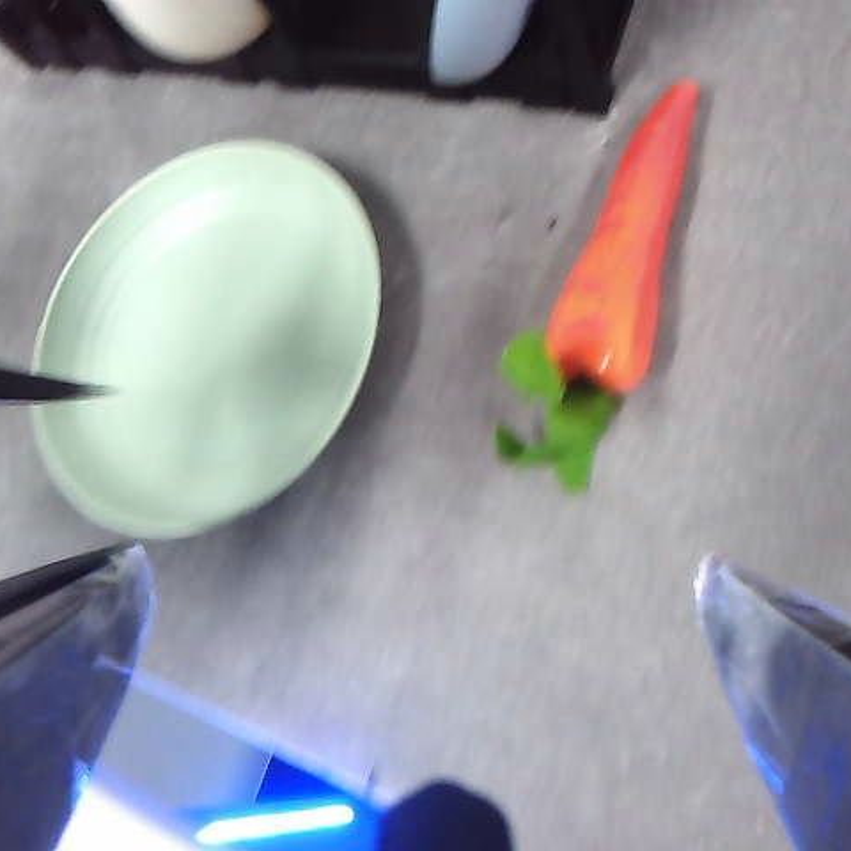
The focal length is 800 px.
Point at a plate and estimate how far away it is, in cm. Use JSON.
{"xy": [217, 296], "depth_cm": 43.1}
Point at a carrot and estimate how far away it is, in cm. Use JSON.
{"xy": [603, 320], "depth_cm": 30.6}
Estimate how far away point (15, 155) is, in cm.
52.6
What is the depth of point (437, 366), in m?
0.372
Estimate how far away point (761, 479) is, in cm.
30.7
